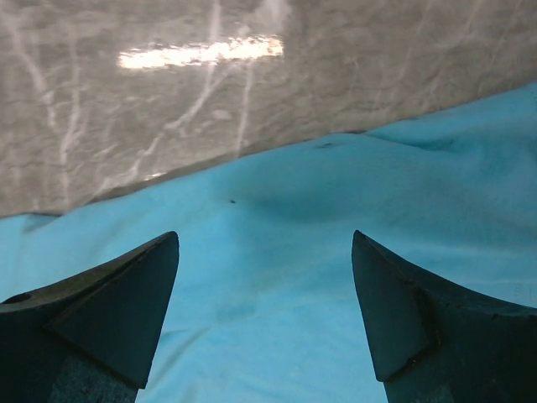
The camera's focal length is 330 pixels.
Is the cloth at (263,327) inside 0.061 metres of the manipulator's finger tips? no
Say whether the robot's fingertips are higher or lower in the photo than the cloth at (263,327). higher
